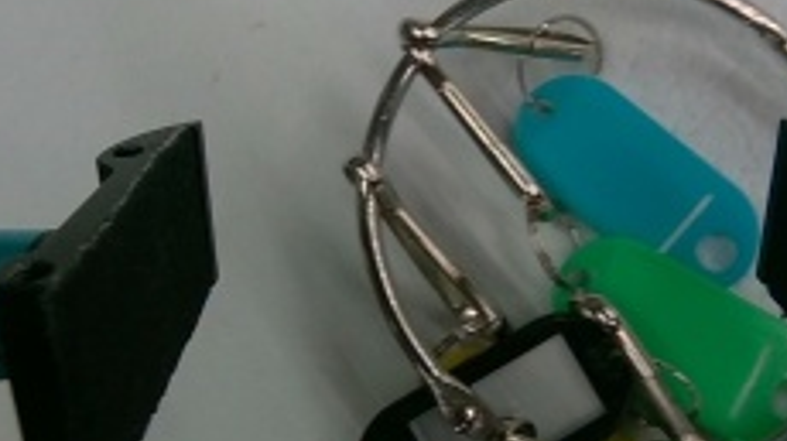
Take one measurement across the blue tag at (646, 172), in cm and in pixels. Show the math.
Actual size ~ 2.1 cm
Edge pixels: (603, 231), (675, 135)
Size in pixels = sqrt((675 - 603)**2 + (231 - 135)**2) = 120 px
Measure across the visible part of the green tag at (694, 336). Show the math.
Actual size ~ 1.9 cm
Edge pixels: (662, 374), (733, 290)
Size in pixels = sqrt((733 - 662)**2 + (374 - 290)**2) = 110 px
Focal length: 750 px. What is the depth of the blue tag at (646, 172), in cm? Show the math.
Depth = focal length * actual size / size in pixels = 750 * 2.1 / 120 = 13.1 cm
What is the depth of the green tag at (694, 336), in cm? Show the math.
Depth = focal length * actual size / size in pixels = 750 * 1.9 / 110 = 13.0 cm
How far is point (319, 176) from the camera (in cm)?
14.8
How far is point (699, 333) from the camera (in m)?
0.122
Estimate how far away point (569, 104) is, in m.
0.135
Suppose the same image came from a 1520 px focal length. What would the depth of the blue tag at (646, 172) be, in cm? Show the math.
Depth = focal length * actual size / size in pixels = 1520 * 2.1 / 120 = 26.6 cm
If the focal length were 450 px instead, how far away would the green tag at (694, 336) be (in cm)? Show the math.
Depth = focal length * actual size / size in pixels = 450 * 1.9 / 110 = 7.8 cm
